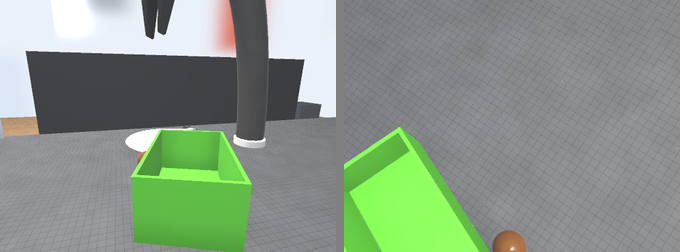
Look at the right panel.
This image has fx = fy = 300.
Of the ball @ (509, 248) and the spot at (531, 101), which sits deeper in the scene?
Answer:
The spot at (531, 101)
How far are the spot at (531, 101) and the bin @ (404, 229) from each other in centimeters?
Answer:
25.2 cm
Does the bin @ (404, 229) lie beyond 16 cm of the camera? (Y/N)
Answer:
Y
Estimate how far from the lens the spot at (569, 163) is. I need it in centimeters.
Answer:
42.7 cm
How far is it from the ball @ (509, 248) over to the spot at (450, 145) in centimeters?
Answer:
16.0 cm
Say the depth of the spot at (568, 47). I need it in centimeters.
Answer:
47.0 cm
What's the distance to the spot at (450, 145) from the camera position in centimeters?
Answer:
42.6 cm
